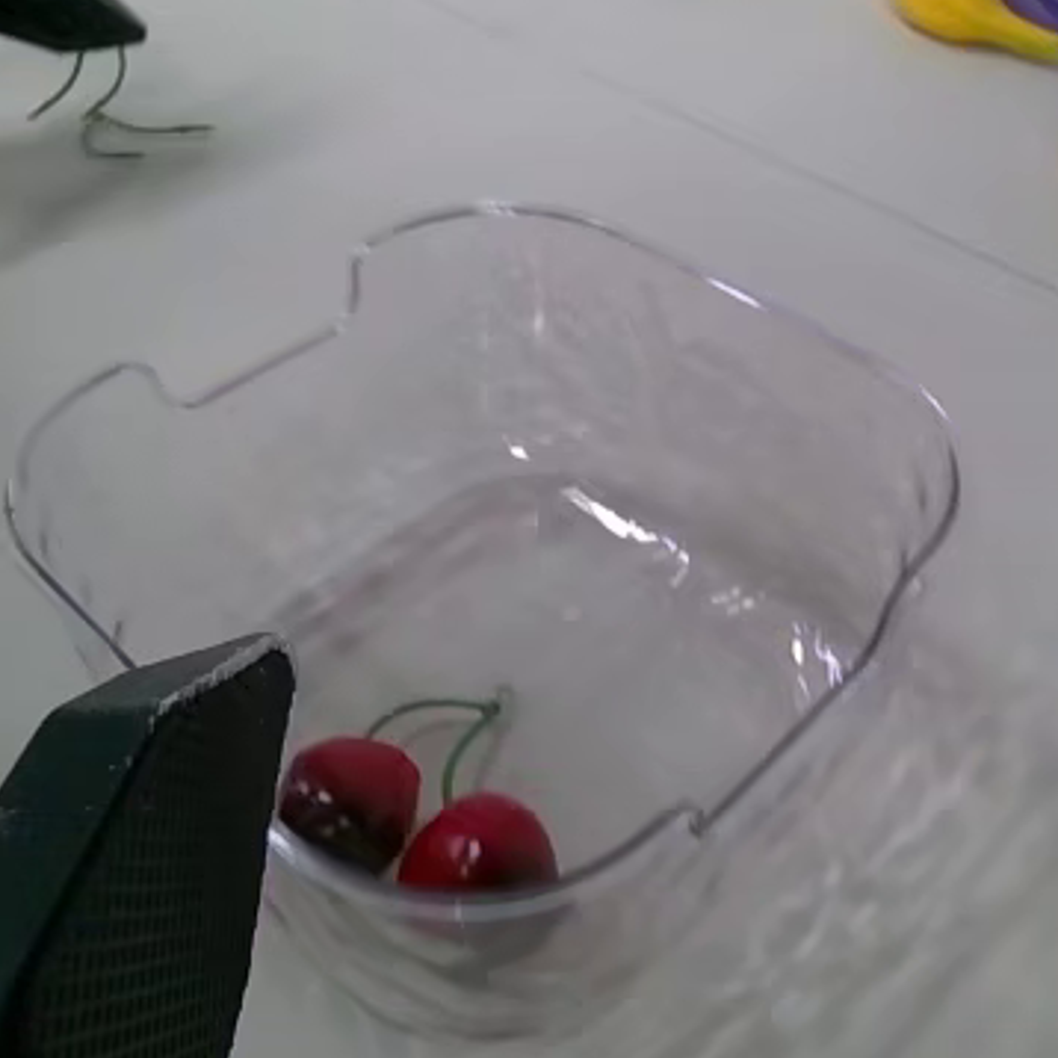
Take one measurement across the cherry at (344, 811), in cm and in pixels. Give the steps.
Real span ≈ 2.3 cm
Edges: (328, 852), (373, 739)
Span in pixels = √((373 - 328)² + (852 - 739)²) = 122 px
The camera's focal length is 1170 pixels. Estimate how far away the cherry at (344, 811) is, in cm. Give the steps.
Depth = focal length × real span / span in pixels = 1170 × 2.3 / 122 = 22.1 cm
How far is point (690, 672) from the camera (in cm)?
27.0
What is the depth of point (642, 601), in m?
0.285
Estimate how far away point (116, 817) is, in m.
0.066
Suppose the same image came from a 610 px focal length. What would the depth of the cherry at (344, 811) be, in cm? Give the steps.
Depth = focal length × real span / span in pixels = 610 × 2.3 / 122 = 11.5 cm
